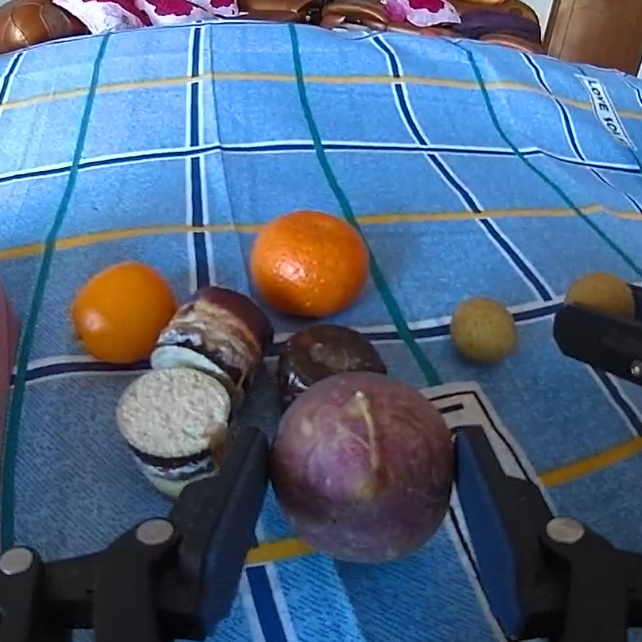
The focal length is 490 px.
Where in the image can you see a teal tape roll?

I don't see a teal tape roll.

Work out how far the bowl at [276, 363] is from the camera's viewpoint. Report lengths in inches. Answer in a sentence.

I can't spot any bowl.

